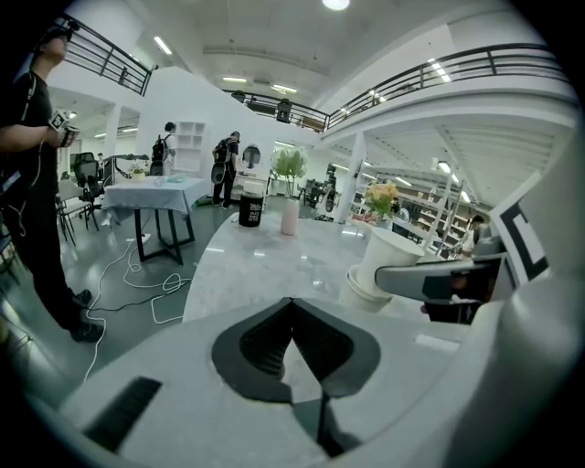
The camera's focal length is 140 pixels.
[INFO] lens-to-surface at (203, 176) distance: 280 centimetres
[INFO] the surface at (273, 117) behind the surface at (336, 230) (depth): 330 centimetres
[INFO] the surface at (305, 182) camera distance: 528 centimetres
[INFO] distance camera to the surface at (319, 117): 409 centimetres
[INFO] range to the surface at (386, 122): 185 centimetres
